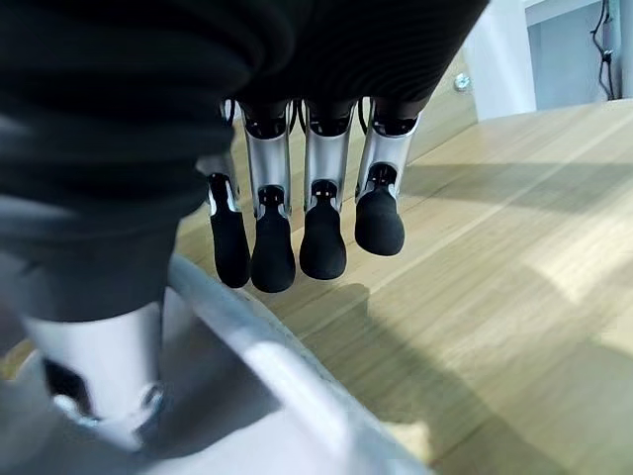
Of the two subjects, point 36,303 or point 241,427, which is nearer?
point 36,303

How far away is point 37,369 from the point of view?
0.15 meters

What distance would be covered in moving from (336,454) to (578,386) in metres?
0.09

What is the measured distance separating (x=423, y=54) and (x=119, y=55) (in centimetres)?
6.1

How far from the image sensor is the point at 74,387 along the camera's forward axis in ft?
0.22

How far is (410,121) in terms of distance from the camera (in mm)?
107

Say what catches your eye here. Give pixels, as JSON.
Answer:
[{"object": "grey slipper", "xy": [257, 386]}]

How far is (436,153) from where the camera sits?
1.184 ft

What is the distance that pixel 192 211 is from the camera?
0.06 meters

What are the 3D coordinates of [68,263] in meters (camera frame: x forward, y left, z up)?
(0.053, 0.039, -0.002)

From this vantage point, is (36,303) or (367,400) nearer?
(36,303)

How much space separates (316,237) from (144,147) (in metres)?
0.09

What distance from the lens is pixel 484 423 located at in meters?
0.10

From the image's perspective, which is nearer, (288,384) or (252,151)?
(288,384)

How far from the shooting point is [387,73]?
0.07 metres

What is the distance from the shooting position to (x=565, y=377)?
0.343 feet

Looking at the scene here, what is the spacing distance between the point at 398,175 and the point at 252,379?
0.10 metres

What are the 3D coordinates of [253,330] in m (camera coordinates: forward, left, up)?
(0.082, 0.013, -0.020)
